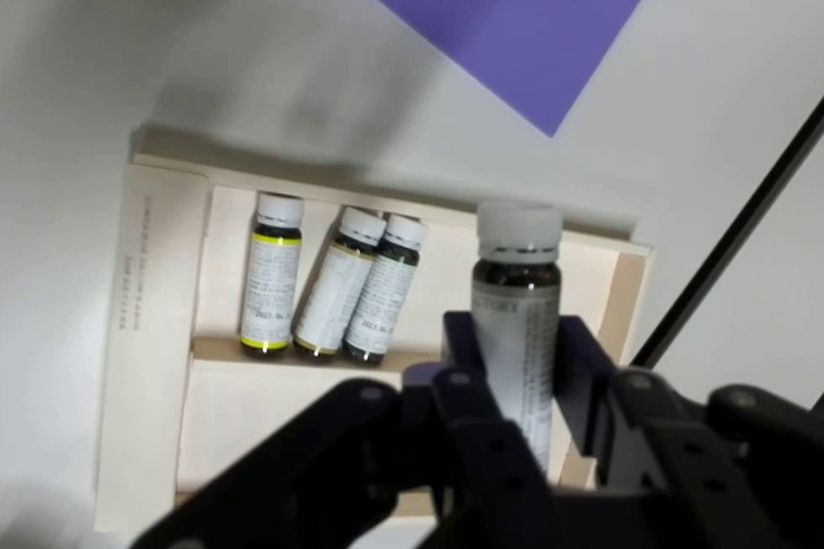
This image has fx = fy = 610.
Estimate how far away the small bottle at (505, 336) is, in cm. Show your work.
Real size ~ 2.1 cm
Opposite edges: (475, 334), (555, 340)
Apparent size = sqrt((555 - 475)**2 + (340 - 334)**2) = 80 px
Depth = focal length * real size / apparent size = 610 * 2.1 / 80 = 16.0 cm
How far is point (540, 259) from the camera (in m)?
0.154
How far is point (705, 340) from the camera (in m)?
0.426
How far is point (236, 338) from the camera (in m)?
0.319
